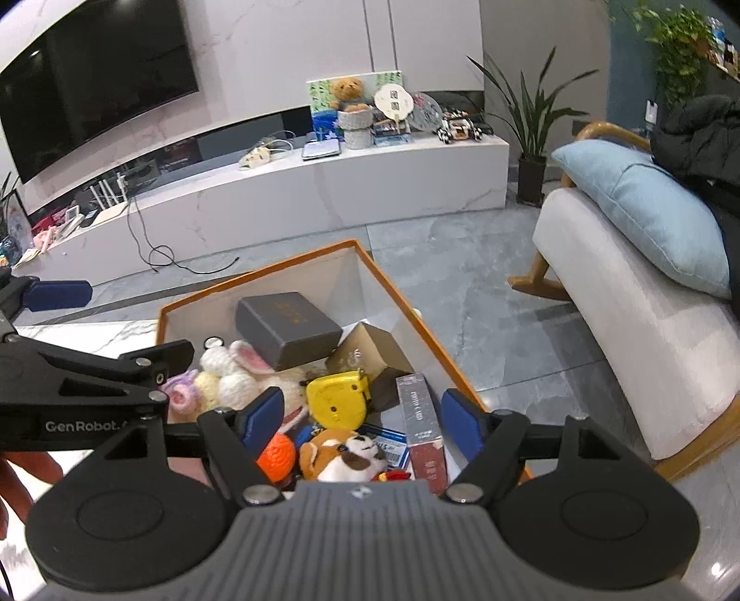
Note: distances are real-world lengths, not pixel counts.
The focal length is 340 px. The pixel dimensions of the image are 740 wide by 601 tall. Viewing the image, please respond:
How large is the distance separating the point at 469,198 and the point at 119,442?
1.469m

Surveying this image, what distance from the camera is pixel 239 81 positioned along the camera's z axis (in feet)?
3.708

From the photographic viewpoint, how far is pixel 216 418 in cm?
8.9

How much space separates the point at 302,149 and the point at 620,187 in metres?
1.238

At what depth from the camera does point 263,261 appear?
50.97 inches

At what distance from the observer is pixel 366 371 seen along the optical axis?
290 millimetres

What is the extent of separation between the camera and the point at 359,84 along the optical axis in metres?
1.159

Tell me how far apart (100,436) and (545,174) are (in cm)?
196.9

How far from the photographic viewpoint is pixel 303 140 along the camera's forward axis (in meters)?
1.392

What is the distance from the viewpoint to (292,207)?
130.1 centimetres

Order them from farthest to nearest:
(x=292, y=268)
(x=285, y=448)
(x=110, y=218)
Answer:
(x=110, y=218) → (x=292, y=268) → (x=285, y=448)

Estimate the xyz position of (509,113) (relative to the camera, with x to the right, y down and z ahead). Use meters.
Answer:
(0.671, -0.924, 1.322)

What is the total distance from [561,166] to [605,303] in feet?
1.038

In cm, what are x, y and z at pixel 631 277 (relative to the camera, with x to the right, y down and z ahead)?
(41.6, -5.4, 42.3)

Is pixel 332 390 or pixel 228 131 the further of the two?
pixel 228 131

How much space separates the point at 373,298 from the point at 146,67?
4.682 feet

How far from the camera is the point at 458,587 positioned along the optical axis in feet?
0.115

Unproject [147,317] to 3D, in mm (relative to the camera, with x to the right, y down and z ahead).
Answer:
(-838, 21, 1146)

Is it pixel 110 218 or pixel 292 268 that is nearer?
pixel 292 268

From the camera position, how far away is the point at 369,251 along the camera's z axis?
125.2cm

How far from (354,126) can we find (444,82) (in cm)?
47.4

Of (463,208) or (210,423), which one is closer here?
(210,423)

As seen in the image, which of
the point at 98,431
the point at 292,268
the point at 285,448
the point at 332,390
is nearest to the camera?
the point at 98,431
